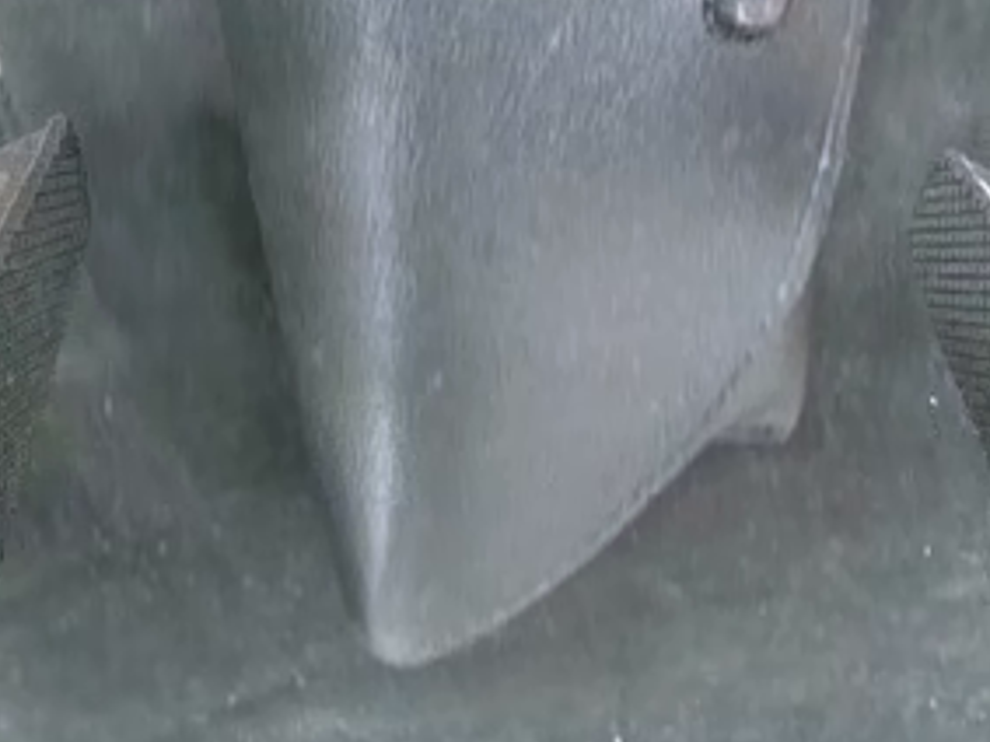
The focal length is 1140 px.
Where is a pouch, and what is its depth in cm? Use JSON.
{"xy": [526, 15], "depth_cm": 10.6}
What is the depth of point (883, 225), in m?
0.16
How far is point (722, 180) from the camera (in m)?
0.12
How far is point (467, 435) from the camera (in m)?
0.13
